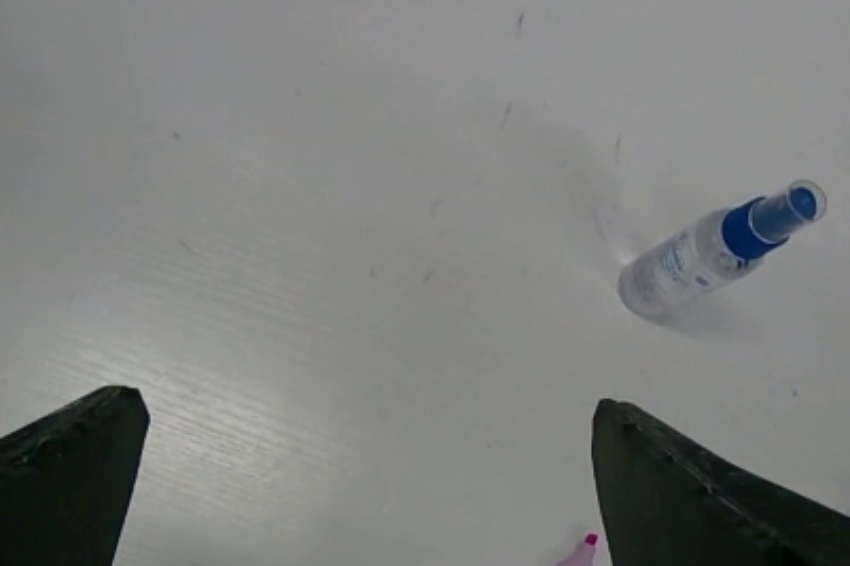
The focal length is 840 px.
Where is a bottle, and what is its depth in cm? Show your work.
Pixel: (728, 242)
Edges: (707, 217), (739, 279)
Apparent size = sqrt((739 - 707)**2 + (279 - 217)**2) = 70 px
Physical size ~ 3.0 cm
Distance = focal length * physical size / apparent size = 840 * 3.0 / 70 = 36.0 cm
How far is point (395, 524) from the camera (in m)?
0.38
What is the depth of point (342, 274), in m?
0.41
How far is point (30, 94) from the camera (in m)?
0.40
